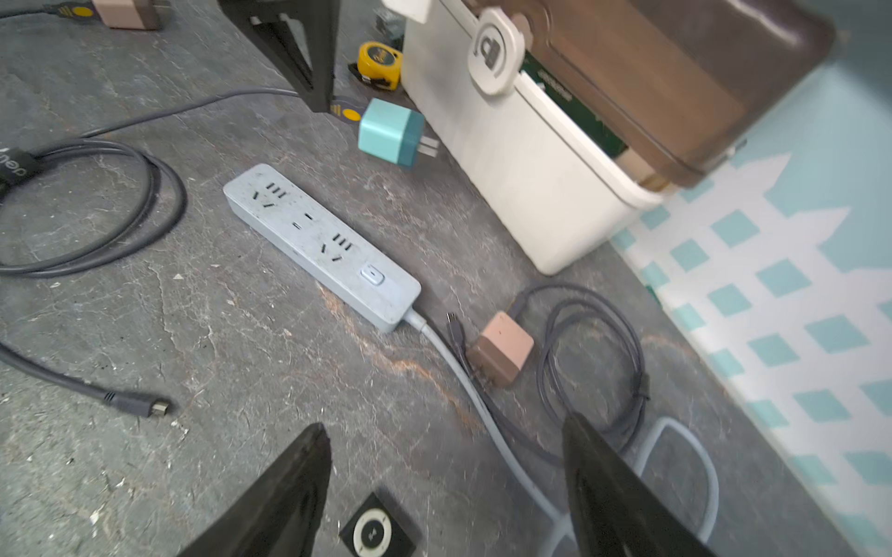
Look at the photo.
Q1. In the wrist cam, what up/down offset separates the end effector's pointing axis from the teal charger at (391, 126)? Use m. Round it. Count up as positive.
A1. 0.07

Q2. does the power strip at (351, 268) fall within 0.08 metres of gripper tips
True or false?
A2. false

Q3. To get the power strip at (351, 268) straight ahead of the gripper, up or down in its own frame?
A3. down

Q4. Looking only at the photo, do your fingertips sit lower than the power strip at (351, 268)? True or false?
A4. true

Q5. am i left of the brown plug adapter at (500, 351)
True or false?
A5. true

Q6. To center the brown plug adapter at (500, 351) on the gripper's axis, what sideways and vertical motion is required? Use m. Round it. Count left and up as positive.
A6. -0.05, -0.08

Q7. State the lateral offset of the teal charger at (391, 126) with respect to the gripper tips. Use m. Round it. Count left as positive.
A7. 0.04

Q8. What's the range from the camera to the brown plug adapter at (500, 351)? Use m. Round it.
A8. 0.25

